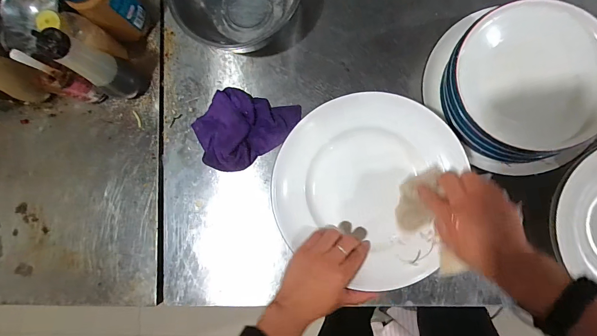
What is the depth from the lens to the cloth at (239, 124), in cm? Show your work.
Edges: (191, 124), (297, 123)
Actual size parallel to the image plane: about 20.5 cm
Apparent size = sqrt((297 - 191)^2 + (124 - 123)^2) = 106 px
Focal length: about 320 px
Depth = focal length * actual size / apparent size = 320 * 20.5 / 106 = 61.9 cm
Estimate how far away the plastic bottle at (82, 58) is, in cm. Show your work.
Edges: (31, 33), (146, 86)
Actual size parallel to the image plane: about 22.5 cm
Apparent size = sqrt((146 - 31)^2 + (86 - 33)^2) = 127 px
Depth = focal length * actual size / apparent size = 320 * 22.5 / 127 = 56.7 cm
